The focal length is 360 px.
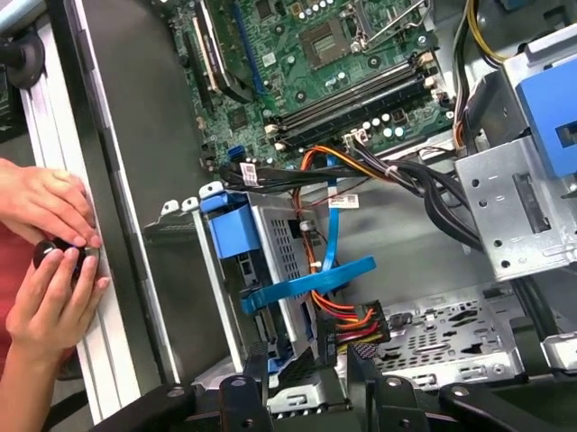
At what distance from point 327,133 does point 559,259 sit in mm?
219

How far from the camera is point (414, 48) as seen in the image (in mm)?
316

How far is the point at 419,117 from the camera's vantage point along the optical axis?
315mm

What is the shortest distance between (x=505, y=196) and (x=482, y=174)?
0.014 m

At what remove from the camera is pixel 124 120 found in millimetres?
267

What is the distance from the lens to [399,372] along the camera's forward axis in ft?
0.600

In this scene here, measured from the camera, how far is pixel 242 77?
33.2cm

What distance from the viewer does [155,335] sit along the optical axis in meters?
0.231

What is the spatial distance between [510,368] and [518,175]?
0.291ft

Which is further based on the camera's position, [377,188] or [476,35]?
[377,188]

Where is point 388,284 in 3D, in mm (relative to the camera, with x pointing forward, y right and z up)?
(346, 98, -62)

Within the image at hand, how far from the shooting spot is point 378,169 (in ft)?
0.897

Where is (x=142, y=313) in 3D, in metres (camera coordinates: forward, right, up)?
(0.229, -0.093, -0.060)

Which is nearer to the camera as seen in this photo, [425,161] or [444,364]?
[444,364]

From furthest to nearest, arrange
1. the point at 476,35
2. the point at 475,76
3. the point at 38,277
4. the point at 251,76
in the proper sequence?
the point at 38,277, the point at 251,76, the point at 475,76, the point at 476,35

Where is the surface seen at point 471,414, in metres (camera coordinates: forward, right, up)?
(0.096, 0.050, -0.053)

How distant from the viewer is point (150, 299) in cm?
23.4

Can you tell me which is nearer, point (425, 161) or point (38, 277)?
point (425, 161)

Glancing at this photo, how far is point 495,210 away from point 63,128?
1.809ft

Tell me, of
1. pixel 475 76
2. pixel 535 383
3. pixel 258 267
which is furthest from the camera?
pixel 475 76

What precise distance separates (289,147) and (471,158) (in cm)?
20.3

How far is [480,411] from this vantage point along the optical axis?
3.73 inches

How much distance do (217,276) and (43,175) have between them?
38.9cm
